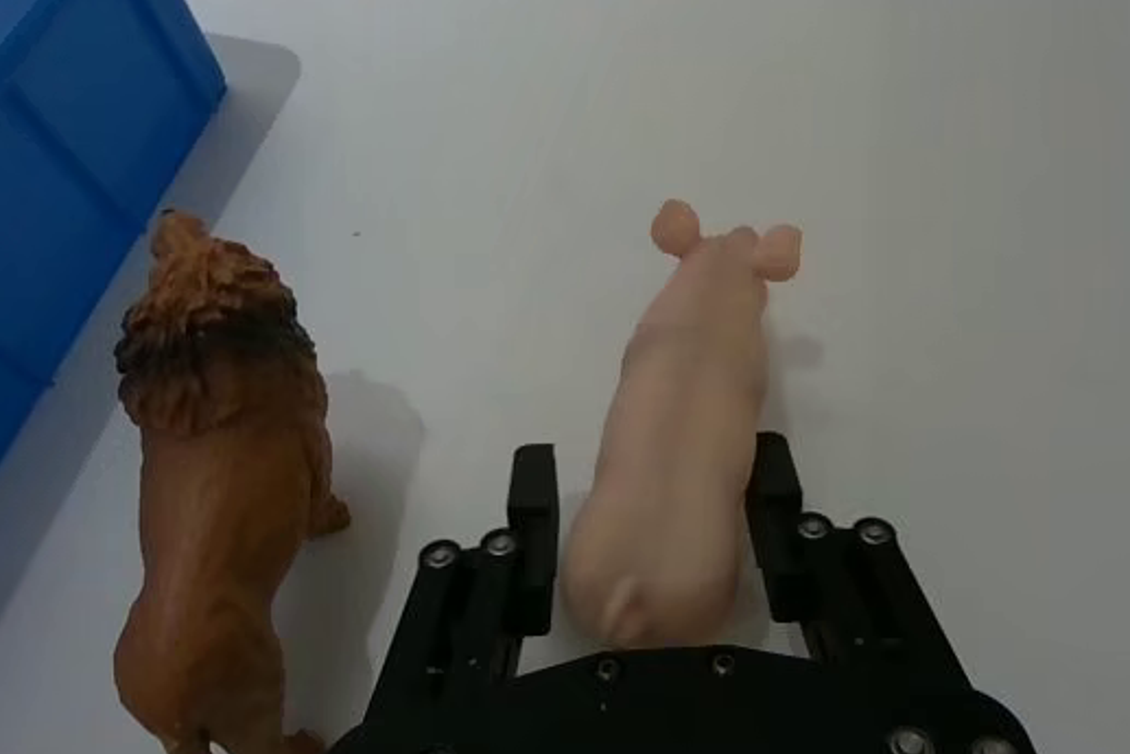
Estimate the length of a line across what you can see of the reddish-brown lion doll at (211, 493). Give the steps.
True span: about 3.4 cm
Edges: (140, 493), (335, 493)
Apparent span = 335 - 140 = 195 px
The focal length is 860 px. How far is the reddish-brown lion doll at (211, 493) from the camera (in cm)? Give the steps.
Depth = focal length * true span / apparent span = 860 * 3.4 / 195 = 15.0 cm
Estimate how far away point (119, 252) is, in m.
0.230
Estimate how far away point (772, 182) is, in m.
0.236
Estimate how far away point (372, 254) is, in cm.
23.1
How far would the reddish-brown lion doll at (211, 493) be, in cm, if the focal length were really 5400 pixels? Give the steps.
Depth = focal length * true span / apparent span = 5400 * 3.4 / 195 = 94.2 cm
